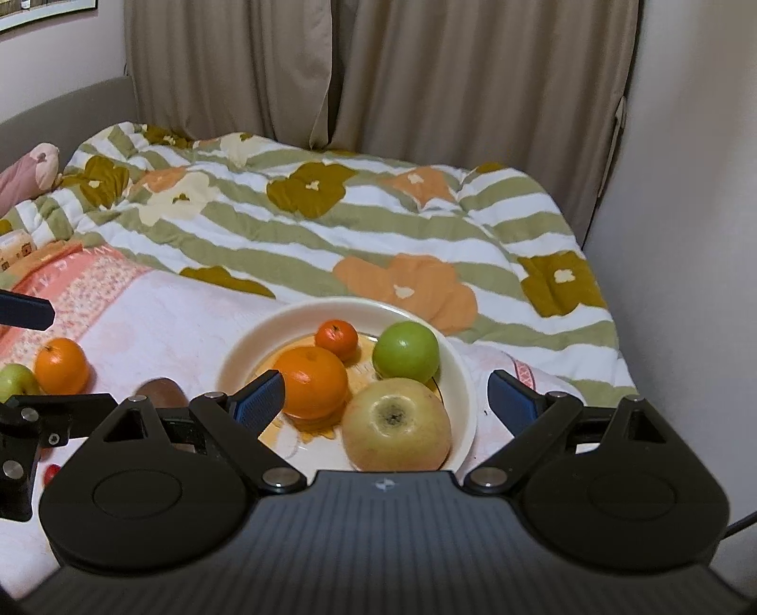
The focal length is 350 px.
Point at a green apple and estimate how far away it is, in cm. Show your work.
Pixel: (406, 352)
Edge pixels: (373, 347), (440, 355)
Span in the image = sqrt((440 - 373)^2 + (355 - 347)^2) = 67 px
Real span ≈ 5.2 cm
Depth = focal length * real span / span in the image = 350 * 5.2 / 67 = 27.2 cm
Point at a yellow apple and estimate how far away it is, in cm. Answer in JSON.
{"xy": [397, 431], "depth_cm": 19.6}
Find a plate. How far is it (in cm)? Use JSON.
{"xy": [465, 379], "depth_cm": 26.4}
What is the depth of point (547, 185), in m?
1.198
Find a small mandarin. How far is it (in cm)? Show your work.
Pixel: (336, 338)
Edge pixels: (319, 327), (357, 348)
Span in the image = sqrt((357 - 319)^2 + (348 - 327)^2) = 43 px
Real span ≈ 3.6 cm
Depth = focal length * real span / span in the image = 350 * 3.6 / 43 = 29.3 cm
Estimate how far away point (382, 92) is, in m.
1.112
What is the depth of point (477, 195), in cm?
100.3
